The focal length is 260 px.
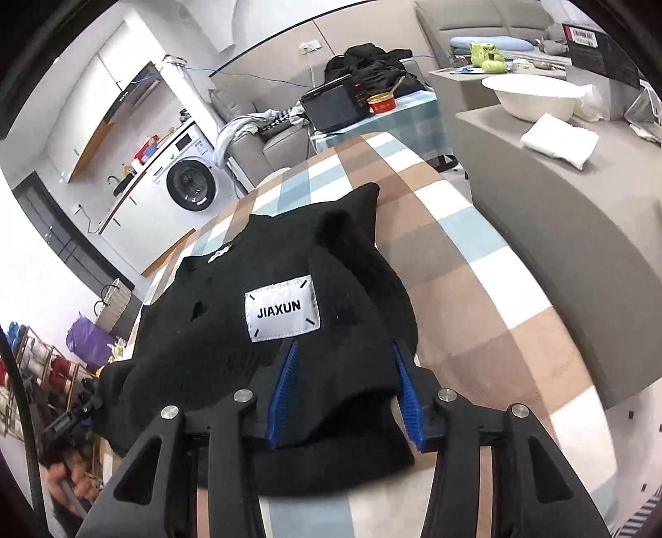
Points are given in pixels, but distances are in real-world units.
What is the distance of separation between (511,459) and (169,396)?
11.33 inches

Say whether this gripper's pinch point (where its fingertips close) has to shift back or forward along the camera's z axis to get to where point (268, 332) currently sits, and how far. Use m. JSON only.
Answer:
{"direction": "forward", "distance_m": 0.080}

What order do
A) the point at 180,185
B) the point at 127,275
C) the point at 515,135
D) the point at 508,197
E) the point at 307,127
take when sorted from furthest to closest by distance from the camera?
the point at 127,275
the point at 180,185
the point at 307,127
the point at 508,197
the point at 515,135

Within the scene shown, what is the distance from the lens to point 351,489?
0.120 m

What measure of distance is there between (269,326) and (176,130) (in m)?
2.264

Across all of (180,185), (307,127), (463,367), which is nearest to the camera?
(463,367)

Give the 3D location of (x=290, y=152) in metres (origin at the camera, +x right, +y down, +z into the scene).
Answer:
(-0.356, -0.930, 1.592)

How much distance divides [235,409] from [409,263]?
18.9cm

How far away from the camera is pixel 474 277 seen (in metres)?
0.182

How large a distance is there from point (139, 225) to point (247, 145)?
1.658 meters

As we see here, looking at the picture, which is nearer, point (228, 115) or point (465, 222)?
point (465, 222)

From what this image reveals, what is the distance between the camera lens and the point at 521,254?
256 mm

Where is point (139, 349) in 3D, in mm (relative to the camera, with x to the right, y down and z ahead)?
(-349, 112, 327)

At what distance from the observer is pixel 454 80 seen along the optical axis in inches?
19.45

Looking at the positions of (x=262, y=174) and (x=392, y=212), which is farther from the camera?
(x=262, y=174)

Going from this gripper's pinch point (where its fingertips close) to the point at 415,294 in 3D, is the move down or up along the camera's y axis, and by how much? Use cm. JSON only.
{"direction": "up", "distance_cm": 2.9}

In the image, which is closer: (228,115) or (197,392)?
(197,392)

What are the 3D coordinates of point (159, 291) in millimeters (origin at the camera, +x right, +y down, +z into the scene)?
(-445, 16, 507)

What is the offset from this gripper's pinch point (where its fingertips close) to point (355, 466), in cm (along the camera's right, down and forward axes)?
(0.7, 6.7, -1.1)

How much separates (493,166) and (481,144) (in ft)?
0.107

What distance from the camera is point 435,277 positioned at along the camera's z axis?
0.200 meters

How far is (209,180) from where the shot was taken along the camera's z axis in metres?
1.789

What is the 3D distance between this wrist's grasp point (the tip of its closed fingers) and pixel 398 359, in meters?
0.033

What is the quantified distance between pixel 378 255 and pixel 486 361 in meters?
0.119

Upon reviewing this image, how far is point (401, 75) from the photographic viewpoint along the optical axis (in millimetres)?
1129

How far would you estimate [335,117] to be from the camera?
951mm

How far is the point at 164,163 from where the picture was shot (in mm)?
1618
